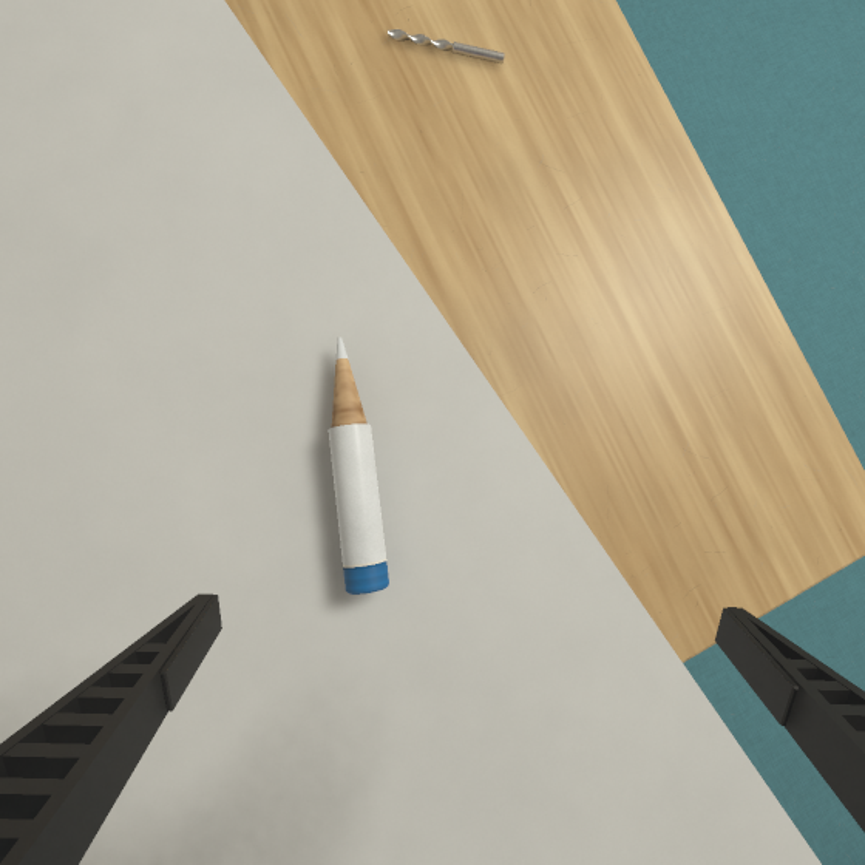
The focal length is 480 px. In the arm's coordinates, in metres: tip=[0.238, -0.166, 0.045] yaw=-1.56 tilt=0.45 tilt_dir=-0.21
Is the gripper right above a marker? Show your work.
Marker: at (356, 485)
Spot straight below the gripper: (418, 550)
Gap right in the picture ≈ -0.029 m
Gap up in the picture ≈ 0.028 m
Picture right, in the arm's axes = (cos(yaw), sin(yaw)) = (cos(-1.56), sin(-1.56)) = (0.011, -1.000)
Picture up, in the arm's axes = (-sin(yaw), cos(yaw)) = (1.000, 0.011)
Move = gap right × picture right + gap up × picture up = -0.029 × (0.011, -1.000) + 0.028 × (1.000, 0.011) = (0.028, 0.029) m
Target = tip + move = (0.238, -0.166) + (0.028, 0.029) = (0.266, -0.137) m
Distance to move = √(0.028² + 0.029²) = 0.040 m
Lined up (within 0.02 m)? 0.040 ≥ 0.02, so no
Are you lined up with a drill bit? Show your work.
Drill bit: at (450, 47)
Spot straight below the gripper: (418, 550)
Gap right in the picture ≈ 0.009 m
Gap up in the picture ≈ 0.255 m
Picture right, in the arm's axes = (cos(yaw), sin(yaw)) = (cos(-1.56), sin(-1.56)) = (0.011, -1.000)
Picture up, in the arm's axes = (-sin(yaw), cos(yaw)) = (1.000, 0.011)
Move = gap right × picture right + gap up × picture up = 0.009 × (0.011, -1.000) + 0.255 × (1.000, 0.011) = (0.255, -0.006) m
Target = tip + move = (0.238, -0.166) + (0.255, -0.006) = (0.493, -0.172) m
Distance to move = √(0.255² + (-0.006)²) = 0.255 m
Lined up (within 0.02 m)? 0.255 ≥ 0.02, so no
